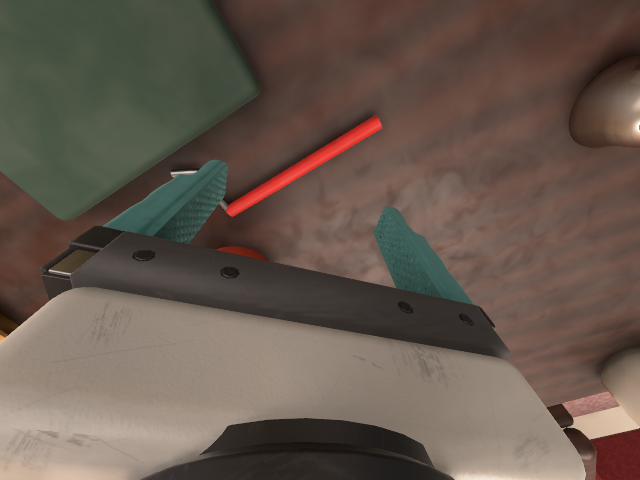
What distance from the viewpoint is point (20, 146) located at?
199 mm

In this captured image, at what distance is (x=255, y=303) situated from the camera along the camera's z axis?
0.061 metres

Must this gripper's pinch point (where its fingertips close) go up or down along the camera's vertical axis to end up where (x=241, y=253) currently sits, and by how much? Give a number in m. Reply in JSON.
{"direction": "down", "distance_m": 0.042}

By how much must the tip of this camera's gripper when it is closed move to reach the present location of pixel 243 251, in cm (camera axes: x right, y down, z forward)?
(-7.2, 4.0, 9.1)

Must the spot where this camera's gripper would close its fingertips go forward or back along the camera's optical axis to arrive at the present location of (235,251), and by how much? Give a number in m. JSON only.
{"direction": "forward", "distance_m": 0.088}

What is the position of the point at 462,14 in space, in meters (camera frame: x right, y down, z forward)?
(0.103, -0.163, 0.187)

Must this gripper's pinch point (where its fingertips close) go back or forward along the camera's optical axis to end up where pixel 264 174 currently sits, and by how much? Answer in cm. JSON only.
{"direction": "forward", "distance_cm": 6.0}

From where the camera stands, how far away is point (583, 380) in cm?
44.6

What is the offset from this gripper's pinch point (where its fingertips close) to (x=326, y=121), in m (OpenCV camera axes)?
(0.015, -0.073, 0.038)

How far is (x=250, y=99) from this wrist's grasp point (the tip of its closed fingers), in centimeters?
8.9

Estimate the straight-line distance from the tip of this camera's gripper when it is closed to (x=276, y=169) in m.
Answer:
0.076

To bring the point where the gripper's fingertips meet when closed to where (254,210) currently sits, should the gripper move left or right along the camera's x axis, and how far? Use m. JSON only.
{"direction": "left", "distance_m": 0.057}

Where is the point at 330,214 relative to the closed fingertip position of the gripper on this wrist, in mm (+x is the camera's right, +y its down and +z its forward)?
(20, 1, 84)

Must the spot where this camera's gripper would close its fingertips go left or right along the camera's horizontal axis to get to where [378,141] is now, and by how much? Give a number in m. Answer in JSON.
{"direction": "right", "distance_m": 0.062}

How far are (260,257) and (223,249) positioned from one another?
39mm

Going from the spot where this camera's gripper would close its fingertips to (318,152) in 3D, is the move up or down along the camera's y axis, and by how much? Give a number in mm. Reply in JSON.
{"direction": "up", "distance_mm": 48}

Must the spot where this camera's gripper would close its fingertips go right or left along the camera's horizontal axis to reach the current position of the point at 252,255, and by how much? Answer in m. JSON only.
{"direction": "left", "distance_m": 0.062}

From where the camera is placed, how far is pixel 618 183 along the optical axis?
0.259 metres
